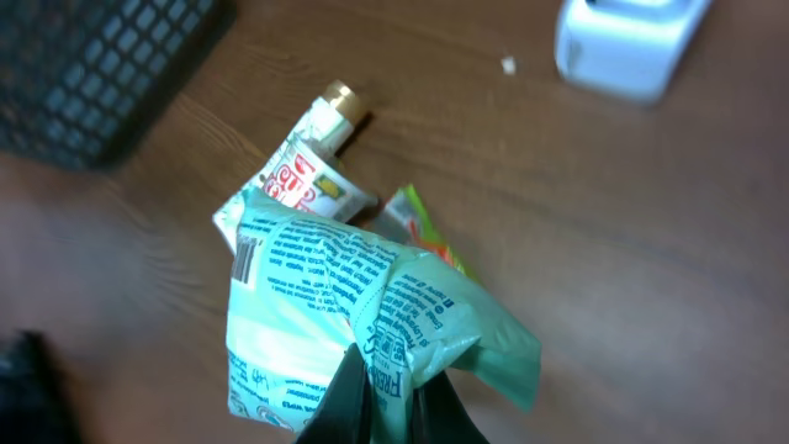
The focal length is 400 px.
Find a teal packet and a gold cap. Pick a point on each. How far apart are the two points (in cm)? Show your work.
Teal packet: at (335, 287), depth ≈ 9.6 cm
Gold cap: at (340, 98), depth ≈ 39.8 cm
Difference in the image plane ≈ 14.3 cm
Depth difference = 39.8 - 9.6 = 30.2 cm
Total distance = √(difference in the image plane² + depth difference²) = √(14.3² + 30.2²) = 33.4 cm
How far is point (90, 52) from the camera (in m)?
0.474
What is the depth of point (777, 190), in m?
0.274
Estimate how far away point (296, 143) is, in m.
0.331
